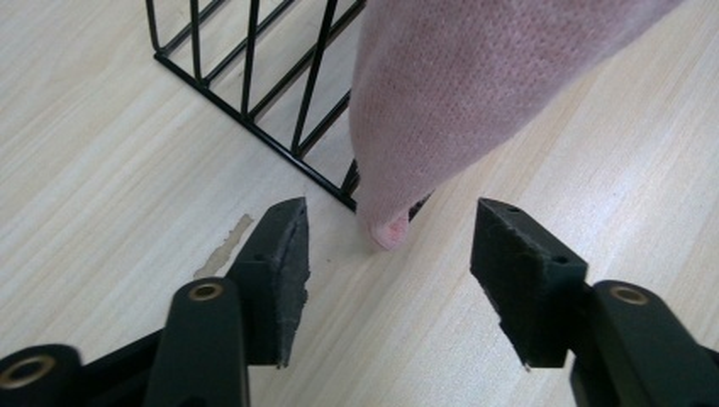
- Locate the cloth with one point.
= (458, 94)
